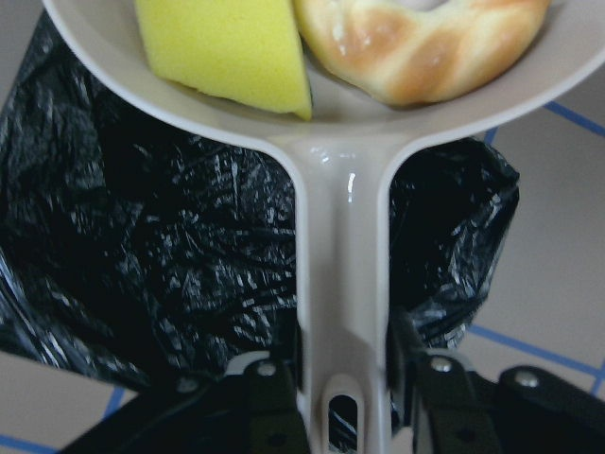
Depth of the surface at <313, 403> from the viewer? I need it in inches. 5.7
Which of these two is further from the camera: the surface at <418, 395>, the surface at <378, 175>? surface at <378, 175>
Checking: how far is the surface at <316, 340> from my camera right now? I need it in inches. 5.8
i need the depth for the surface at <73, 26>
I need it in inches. 5.5
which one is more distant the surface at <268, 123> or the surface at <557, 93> surface at <268, 123>
